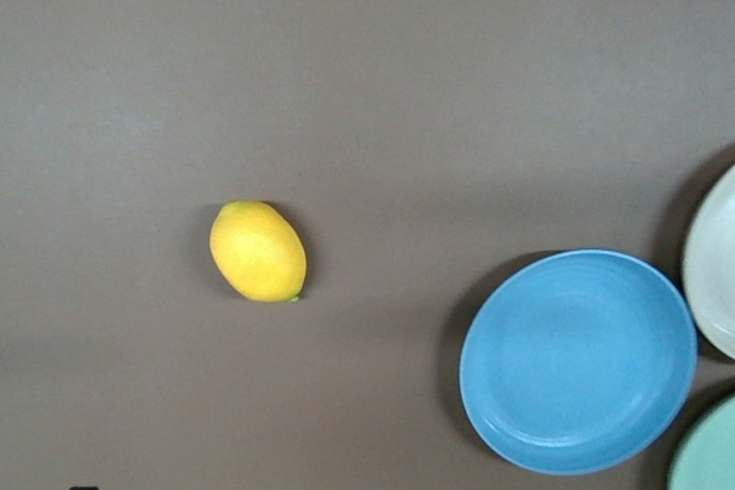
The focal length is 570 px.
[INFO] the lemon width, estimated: 6.9 cm
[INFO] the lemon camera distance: 41.2 cm
